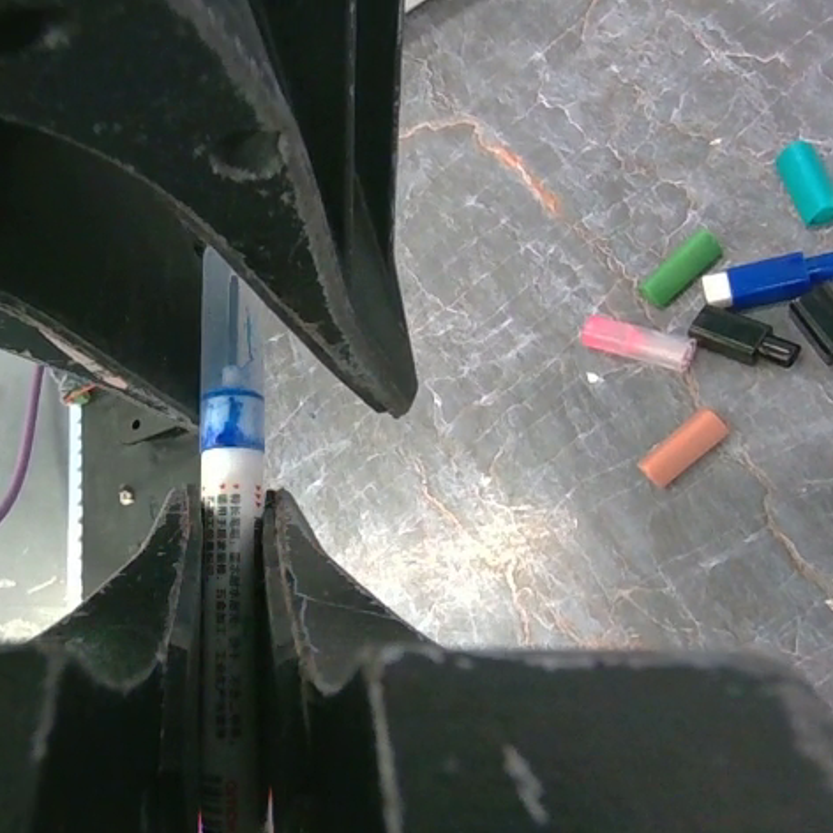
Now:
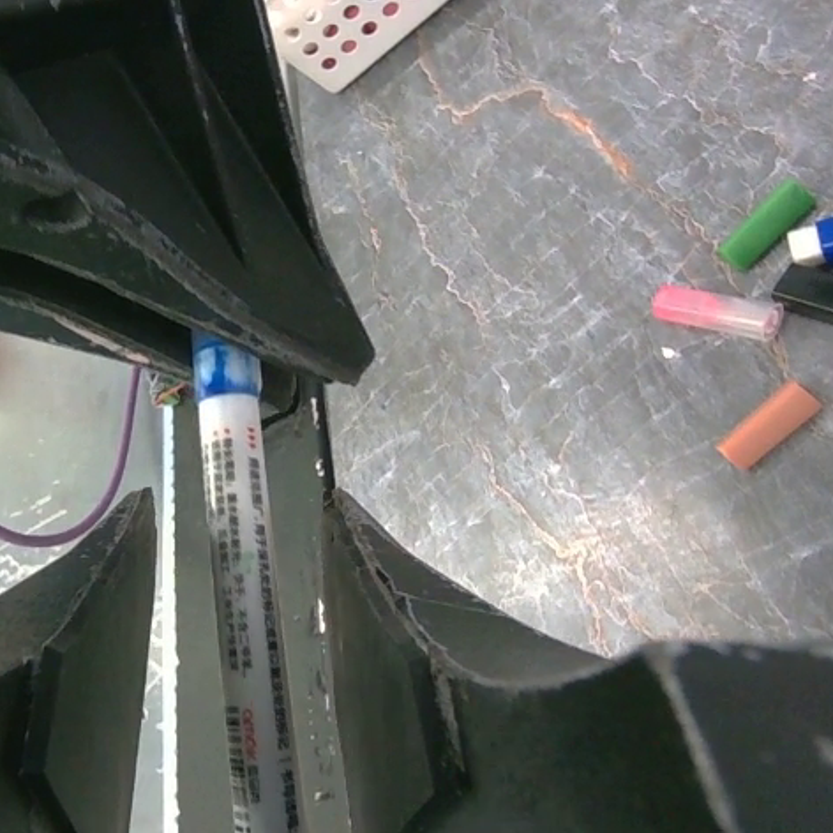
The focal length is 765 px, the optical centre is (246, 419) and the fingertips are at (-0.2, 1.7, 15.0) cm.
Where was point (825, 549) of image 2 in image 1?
[730, 559]
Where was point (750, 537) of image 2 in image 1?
[666, 548]
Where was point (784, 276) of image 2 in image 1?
[699, 315]
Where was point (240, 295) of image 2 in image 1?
[351, 300]
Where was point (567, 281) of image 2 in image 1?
[498, 305]
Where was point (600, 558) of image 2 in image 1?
[529, 566]
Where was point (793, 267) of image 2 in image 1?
[706, 307]
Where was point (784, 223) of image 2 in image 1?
[697, 268]
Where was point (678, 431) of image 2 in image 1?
[602, 450]
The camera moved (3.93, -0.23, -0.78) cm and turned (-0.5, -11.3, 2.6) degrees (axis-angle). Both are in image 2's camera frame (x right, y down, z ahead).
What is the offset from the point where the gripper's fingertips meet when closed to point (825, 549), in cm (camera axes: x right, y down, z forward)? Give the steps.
Same point in image 1: (730, 559)
Lens distortion: small
Without the rotation = (730, 559) rotated by (0.5, 11.3, -2.6) degrees = (981, 545)
Parallax in x = 981 − 825 = 156 px
Pixels from centre = 981 − 246 = 735 px
Depth = (focal length × move right − pixels from centre × move ahead) / parallax = (765 × 3.93 − 735 × (-0.78)) / 156 = (3006.45 − (-573.3)) / 156 = 3579.75 / 156 = 22.9 cm
Right of the camera ≈ 17.5 cm
Down from the camera ≈ 4.0 cm
From the fingertips = (right, down, depth) − fingertips = (17.5, 4.0, 22.9) − (-0.2, 1.7, 15.0) = (17.7, 2.3, 7.9) cm
Between the fingers? no
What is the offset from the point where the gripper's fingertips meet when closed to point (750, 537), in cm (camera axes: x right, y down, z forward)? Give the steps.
Same point in image 1: (666, 548)
Lens distortion: small
Without the rotation = (666, 548) rotated by (0.5, 11.3, -2.6) degrees = (895, 534)
Parallax in x = 895 − 750 = 145 px
Pixels from centre = 895 − 246 = 649 px
Depth = (focal length × move right − pixels from centre × move ahead) / parallax = (765 × 3.93 − 649 × (-0.78)) / 145 = (3006.45 − (-506.22)) / 145 = 3512.67 / 145 = 24.2 cm
Right of the camera ≈ 16.1 cm
Down from the camera ≈ 3.8 cm
From the fingertips = (right, down, depth) − fingertips = (16.1, 3.8, 24.2) − (-0.2, 1.7, 15.0) = (16.3, 2.1, 9.2) cm
Between the fingers? no
